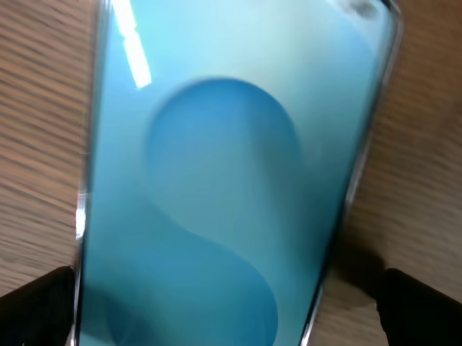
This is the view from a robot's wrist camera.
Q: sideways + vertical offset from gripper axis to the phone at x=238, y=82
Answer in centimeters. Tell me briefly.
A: Shift 0.2 cm to the right and 5.8 cm up.
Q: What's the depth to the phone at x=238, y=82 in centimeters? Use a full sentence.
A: From the viewpoint of this photo, the phone at x=238, y=82 is 8.3 cm away.
